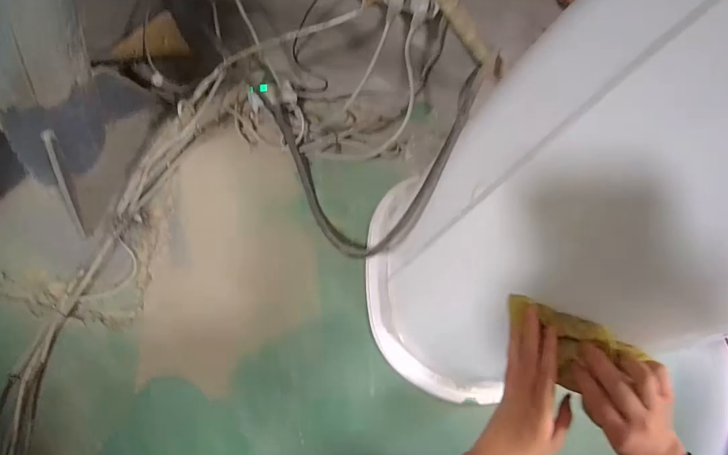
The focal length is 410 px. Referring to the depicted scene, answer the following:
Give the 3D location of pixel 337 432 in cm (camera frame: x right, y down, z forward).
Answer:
(-4.3, 29.2, 53.9)

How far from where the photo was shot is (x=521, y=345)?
337 millimetres

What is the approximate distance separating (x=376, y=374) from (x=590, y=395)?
0.368 m

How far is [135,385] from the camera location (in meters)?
0.472

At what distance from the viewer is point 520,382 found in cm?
32.5

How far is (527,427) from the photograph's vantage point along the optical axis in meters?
0.299

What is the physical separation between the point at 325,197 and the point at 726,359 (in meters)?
1.448

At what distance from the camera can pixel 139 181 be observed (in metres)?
0.588

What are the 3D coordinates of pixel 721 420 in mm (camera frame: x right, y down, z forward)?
(1194, 605, 866)

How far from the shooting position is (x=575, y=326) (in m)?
0.309

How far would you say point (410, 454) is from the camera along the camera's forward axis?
0.561m

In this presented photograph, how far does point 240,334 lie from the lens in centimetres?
54.9

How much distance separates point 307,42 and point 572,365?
2.231ft

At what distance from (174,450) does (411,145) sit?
66.3 cm

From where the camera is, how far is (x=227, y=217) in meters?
0.629

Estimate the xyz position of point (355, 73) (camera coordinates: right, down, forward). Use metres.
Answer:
(-0.022, -0.304, 0.773)

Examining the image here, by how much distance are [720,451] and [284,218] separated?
1.470m

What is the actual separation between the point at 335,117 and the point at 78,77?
0.461 m
